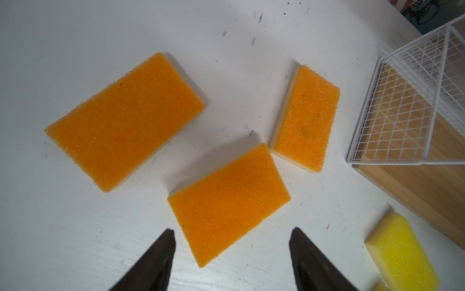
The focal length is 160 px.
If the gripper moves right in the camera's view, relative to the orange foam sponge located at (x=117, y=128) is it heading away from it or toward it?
Away from it
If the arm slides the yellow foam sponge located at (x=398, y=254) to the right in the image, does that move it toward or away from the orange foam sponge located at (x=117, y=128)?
Away from
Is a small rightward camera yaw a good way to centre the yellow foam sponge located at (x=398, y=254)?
Yes
